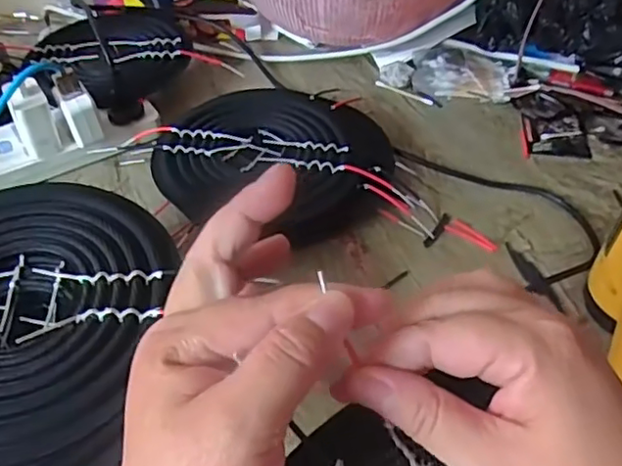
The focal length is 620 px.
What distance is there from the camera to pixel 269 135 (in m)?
0.571

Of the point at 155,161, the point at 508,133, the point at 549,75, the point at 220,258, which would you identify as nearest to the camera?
the point at 220,258

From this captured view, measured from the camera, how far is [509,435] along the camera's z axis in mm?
200

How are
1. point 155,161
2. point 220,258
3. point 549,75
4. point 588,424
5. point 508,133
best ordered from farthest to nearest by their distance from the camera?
1. point 549,75
2. point 508,133
3. point 155,161
4. point 220,258
5. point 588,424

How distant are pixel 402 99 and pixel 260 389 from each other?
0.552 metres

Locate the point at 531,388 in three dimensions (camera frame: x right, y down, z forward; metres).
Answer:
(0.069, 0.049, 0.199)

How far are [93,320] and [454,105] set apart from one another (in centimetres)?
48.1

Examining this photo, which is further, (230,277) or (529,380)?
(230,277)

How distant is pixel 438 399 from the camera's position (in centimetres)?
20.9

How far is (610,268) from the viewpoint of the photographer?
1.488ft

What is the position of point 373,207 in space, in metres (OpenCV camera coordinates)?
(0.054, -0.023, 0.545)

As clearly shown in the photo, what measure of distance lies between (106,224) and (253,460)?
0.239 metres

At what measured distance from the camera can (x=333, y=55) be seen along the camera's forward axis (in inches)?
29.52

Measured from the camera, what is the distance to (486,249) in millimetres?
531

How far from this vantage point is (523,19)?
25.58 inches

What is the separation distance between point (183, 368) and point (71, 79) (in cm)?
42.1

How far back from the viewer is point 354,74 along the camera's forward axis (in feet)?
2.371

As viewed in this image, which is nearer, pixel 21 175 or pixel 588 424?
pixel 588 424

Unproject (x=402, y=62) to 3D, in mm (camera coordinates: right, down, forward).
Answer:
(101, -190, 697)

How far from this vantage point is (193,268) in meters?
0.225

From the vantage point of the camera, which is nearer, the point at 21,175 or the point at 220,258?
the point at 220,258

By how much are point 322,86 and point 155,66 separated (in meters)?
0.187

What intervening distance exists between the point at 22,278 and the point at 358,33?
0.429 meters
